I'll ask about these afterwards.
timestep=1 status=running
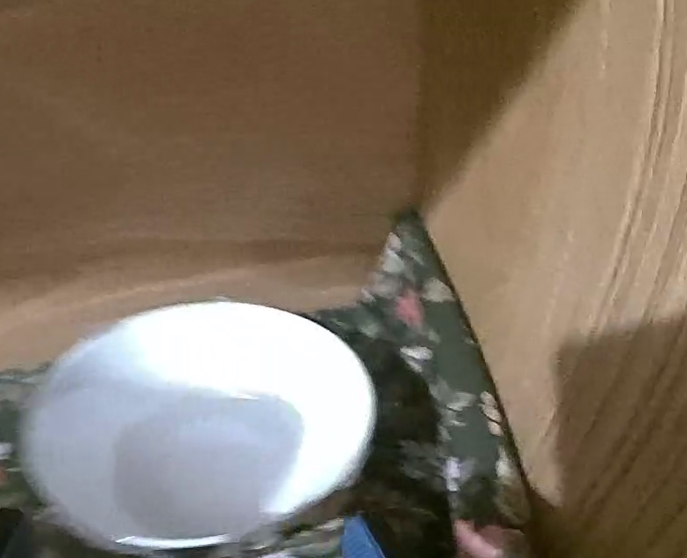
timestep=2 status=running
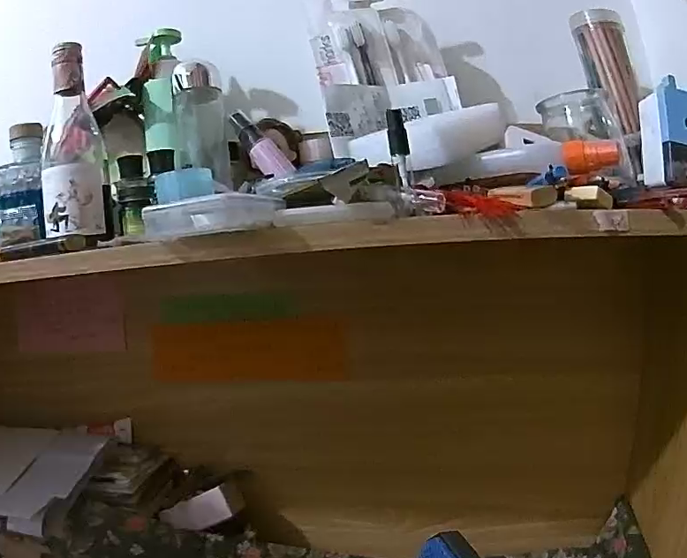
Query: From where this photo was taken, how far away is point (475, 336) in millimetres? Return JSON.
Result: {"value_mm": 521}
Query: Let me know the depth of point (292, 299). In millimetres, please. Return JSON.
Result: {"value_mm": 533}
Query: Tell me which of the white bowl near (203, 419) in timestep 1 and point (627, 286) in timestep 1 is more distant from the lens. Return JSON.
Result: {"value": "white bowl near (203, 419) in timestep 1"}
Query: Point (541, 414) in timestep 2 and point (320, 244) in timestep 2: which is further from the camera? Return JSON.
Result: {"value": "point (541, 414) in timestep 2"}
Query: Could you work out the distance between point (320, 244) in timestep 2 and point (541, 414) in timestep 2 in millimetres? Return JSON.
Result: {"value_mm": 337}
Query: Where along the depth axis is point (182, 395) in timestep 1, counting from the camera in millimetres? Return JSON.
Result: {"value_mm": 257}
